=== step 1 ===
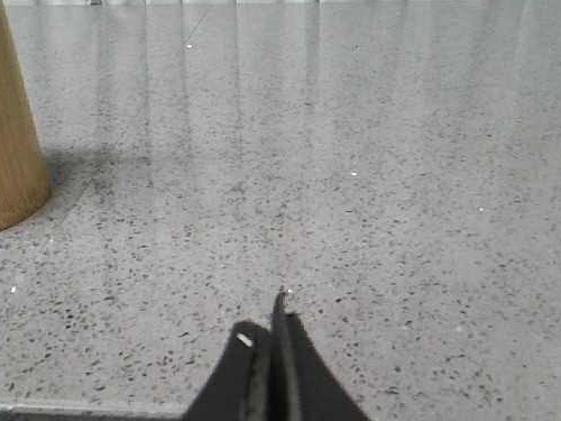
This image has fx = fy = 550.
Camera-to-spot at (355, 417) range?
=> 0.08 m
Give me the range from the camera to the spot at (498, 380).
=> 0.19 m
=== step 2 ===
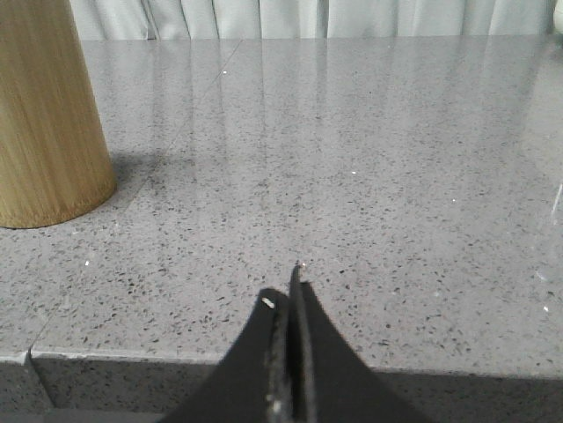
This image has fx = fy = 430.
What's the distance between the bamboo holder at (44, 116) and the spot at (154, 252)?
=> 0.09 m
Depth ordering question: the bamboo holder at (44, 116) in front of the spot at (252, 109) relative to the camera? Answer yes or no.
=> Yes
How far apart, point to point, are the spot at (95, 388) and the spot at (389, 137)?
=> 0.28 m
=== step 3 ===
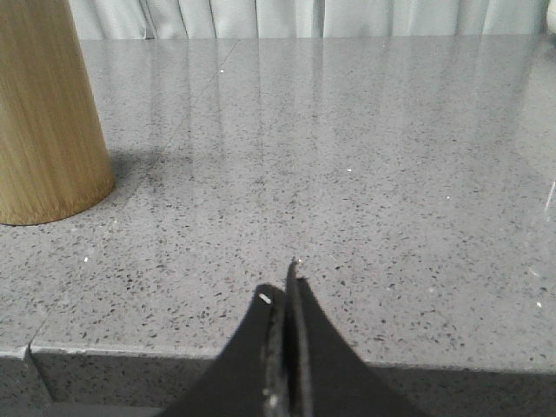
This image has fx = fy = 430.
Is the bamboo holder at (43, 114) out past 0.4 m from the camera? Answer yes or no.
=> No
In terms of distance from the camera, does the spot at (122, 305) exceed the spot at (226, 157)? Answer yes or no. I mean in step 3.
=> No
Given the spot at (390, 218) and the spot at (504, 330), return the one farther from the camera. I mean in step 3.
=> The spot at (390, 218)
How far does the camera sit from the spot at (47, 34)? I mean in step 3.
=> 0.22 m
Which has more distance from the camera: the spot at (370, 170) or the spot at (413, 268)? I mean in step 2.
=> The spot at (370, 170)
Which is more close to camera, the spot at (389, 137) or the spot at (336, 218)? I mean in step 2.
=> The spot at (336, 218)
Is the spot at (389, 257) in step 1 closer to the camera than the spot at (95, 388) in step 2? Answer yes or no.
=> No
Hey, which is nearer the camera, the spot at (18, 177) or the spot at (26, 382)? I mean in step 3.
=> The spot at (26, 382)
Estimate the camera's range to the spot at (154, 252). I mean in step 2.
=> 0.24 m
